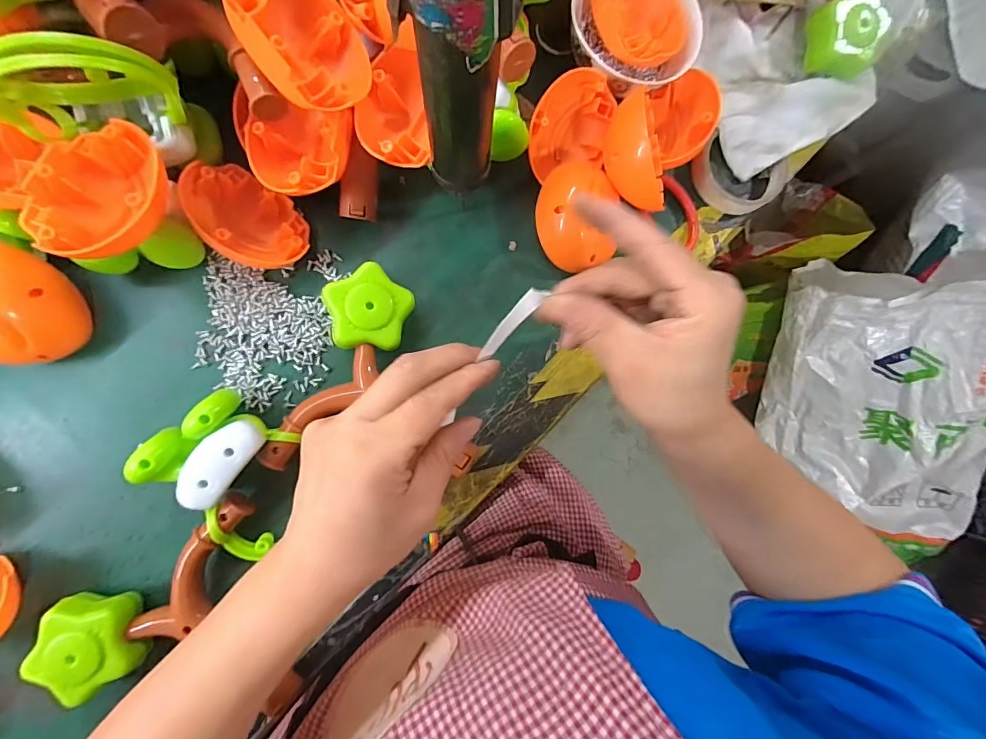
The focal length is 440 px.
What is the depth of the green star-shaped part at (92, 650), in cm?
31.2
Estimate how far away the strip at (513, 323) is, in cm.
21.2
